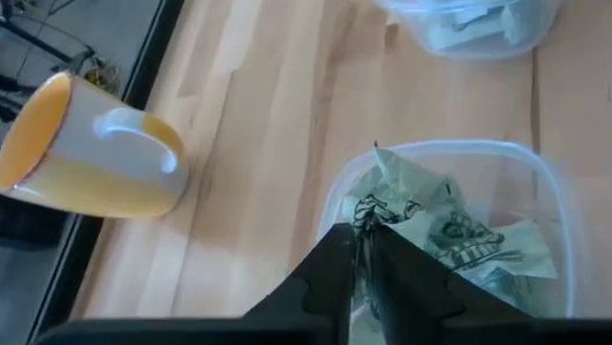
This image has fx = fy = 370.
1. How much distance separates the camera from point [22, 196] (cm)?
~23.8 centimetres
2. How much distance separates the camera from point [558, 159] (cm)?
~14.8 centimetres
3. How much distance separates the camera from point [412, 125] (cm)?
~20.3 centimetres
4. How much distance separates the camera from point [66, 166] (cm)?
~23.1 centimetres
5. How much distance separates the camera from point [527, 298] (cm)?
~13.3 centimetres
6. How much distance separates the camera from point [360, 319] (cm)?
~10.6 centimetres
